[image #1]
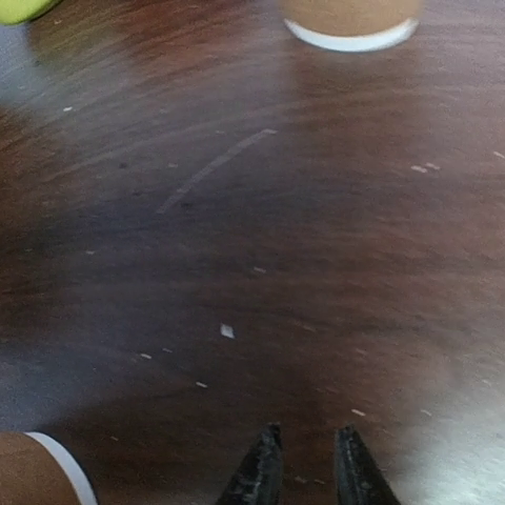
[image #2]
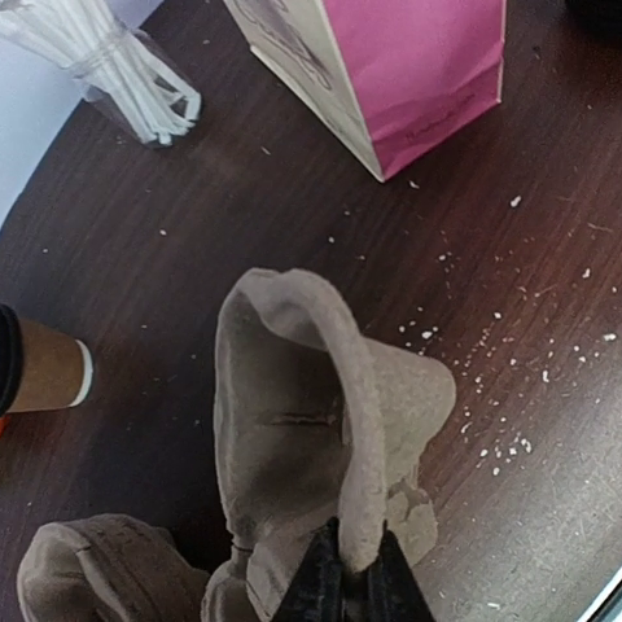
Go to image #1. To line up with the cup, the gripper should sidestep right.
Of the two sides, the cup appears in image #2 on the left.
